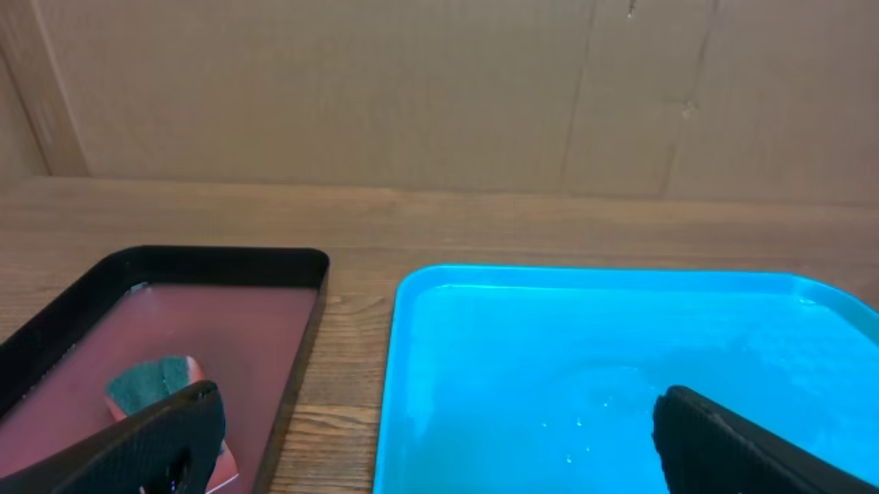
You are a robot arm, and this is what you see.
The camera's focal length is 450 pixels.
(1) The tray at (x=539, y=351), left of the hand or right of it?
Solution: Pretty sure it's right.
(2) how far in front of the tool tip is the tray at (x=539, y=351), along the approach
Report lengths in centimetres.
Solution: 20.3 cm along the approach axis.
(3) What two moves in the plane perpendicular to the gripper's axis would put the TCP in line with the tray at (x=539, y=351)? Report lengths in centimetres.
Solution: Go 7.6 cm right and 15.1 cm down.
